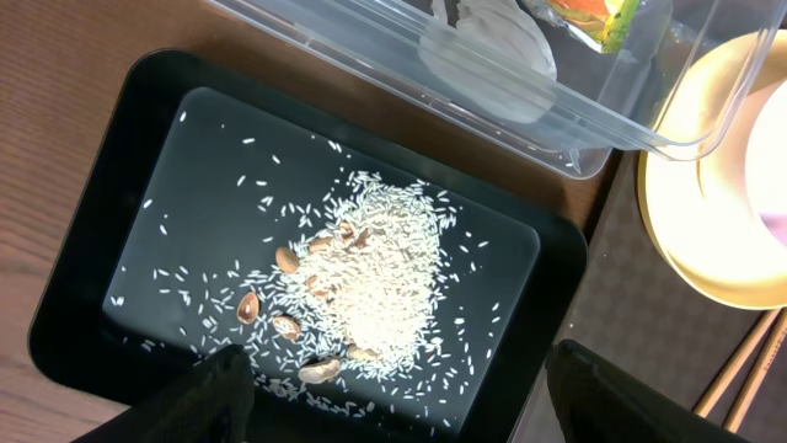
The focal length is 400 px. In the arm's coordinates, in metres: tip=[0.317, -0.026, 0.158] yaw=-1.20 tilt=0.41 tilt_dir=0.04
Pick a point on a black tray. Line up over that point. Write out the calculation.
Black tray: at (89, 356)
Where the gripper would land: (359, 256)
Error right in the picture ≈ -0.161 m
Error up in the picture ≈ -0.058 m
Picture right, in the arm's axes = (cos(yaw), sin(yaw)) = (cos(-1.20), sin(-1.20)) = (0.362, -0.932)
Picture up, in the arm's axes = (-sin(yaw), cos(yaw)) = (0.932, 0.362)
Move = error right * picture right + error up * picture up = -0.161 * (0.362, -0.932) + (-0.058) * (0.932, 0.362) = (-0.112, 0.129) m
New position = tip + move = (0.317, -0.026) + (-0.112, 0.129) = (0.205, 0.103) m
Length of the move = sqrt((-0.112)^2 + 0.129^2) = 0.171 m
Lined up to begin with (within 0.02 m)? 0.171 >= 0.02, so no
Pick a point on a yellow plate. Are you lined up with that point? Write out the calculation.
Yellow plate: at (735, 272)
Where the gripper would land: (359, 256)
Error right in the picture ≈ 0.273 m
Error up in the picture ≈ -0.015 m
Picture right, in the arm's axes = (cos(yaw), sin(yaw)) = (cos(-1.20), sin(-1.20)) = (0.362, -0.932)
Picture up, in the arm's axes = (-sin(yaw), cos(yaw)) = (0.932, 0.362)
Move = error right * picture right + error up * picture up = 0.273 * (0.362, -0.932) + (-0.015) * (0.932, 0.362) = (0.085, -0.260) m
New position = tip + move = (0.317, -0.026) + (0.085, -0.260) = (0.402, -0.286) m
Length of the move = sqrt(0.085^2 + (-0.260)^2) = 0.274 m
Lined up (within 0.02 m)? 0.274 >= 0.02, so no
